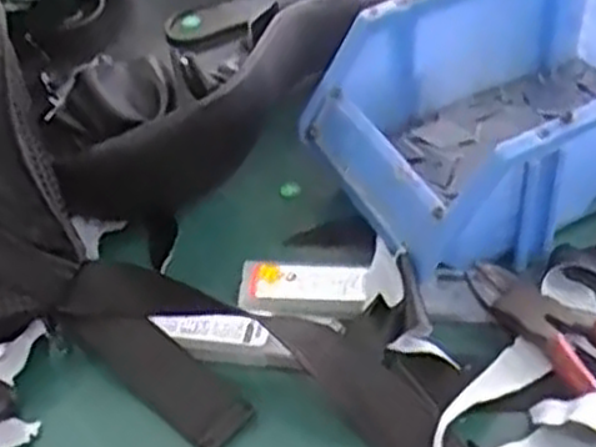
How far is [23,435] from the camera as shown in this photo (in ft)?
1.23

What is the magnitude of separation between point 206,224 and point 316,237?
0.181ft

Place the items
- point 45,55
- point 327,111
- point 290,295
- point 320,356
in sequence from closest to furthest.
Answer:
point 320,356
point 290,295
point 327,111
point 45,55

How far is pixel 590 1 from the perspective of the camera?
48.9 centimetres

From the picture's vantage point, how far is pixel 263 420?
0.37 metres

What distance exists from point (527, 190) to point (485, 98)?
0.415ft

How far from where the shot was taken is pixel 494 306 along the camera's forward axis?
1.258 feet

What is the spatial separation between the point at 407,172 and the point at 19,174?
17.2 cm

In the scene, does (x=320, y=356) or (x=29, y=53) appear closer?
(x=320, y=356)

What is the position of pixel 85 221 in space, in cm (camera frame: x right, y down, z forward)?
(-10.5, -0.1, 45.1)

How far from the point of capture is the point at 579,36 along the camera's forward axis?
50.8 centimetres

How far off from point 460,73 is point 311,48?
0.259ft

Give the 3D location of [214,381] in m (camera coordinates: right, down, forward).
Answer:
(-0.036, 0.067, 0.381)

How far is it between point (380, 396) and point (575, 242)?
0.13 m

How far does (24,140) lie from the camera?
0.40 metres

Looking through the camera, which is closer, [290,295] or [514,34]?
[290,295]

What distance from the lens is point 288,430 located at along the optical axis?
14.34 inches

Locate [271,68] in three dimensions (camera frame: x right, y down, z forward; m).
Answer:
(-0.012, -0.074, 0.439)

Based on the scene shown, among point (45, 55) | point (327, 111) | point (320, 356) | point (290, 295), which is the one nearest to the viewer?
point (320, 356)

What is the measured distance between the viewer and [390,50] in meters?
0.44

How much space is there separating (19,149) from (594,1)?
30.4 centimetres

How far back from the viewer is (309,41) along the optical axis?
47.6 centimetres

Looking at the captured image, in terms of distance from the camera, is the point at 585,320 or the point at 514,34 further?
the point at 514,34
